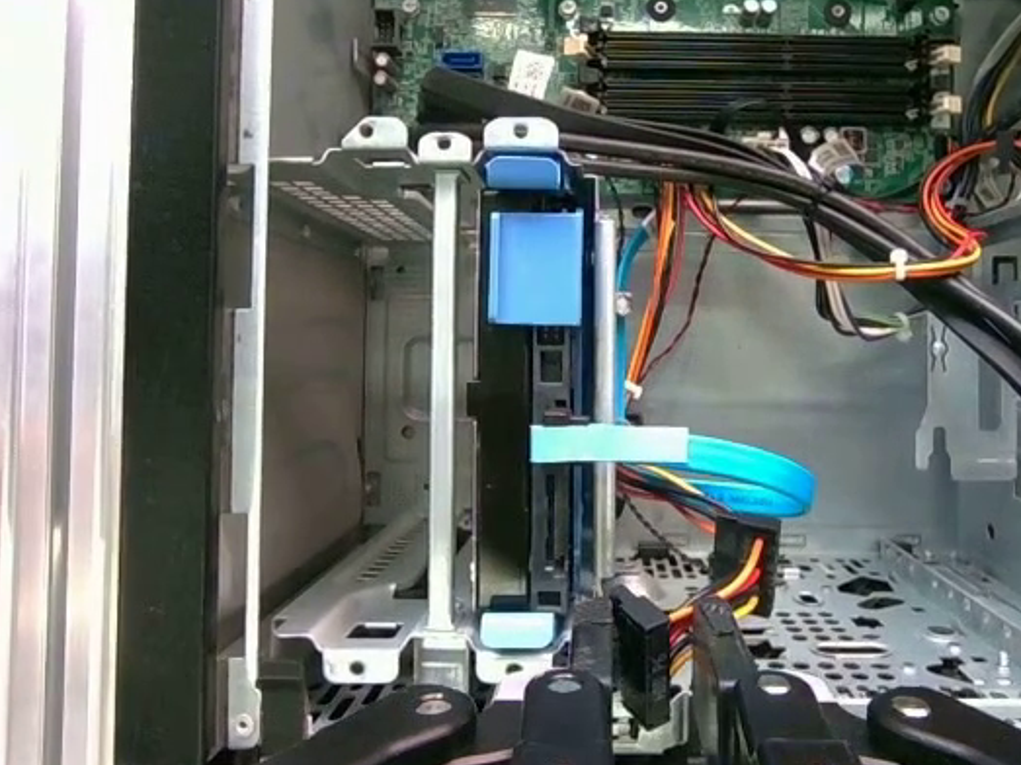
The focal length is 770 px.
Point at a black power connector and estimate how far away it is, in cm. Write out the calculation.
Pixel: (639, 650)
Opposite edges: (638, 596), (646, 727)
Size in the image = sqrt((646 - 638)^2 + (727 - 596)^2) = 131 px
True size ≈ 2.5 cm
Distance = focal length * true size / size in the image = 770 * 2.5 / 131 = 14.7 cm
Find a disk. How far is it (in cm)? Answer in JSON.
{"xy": [537, 494], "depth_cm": 18.3}
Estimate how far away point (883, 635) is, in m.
0.235
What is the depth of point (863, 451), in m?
0.337
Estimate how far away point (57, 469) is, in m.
0.333
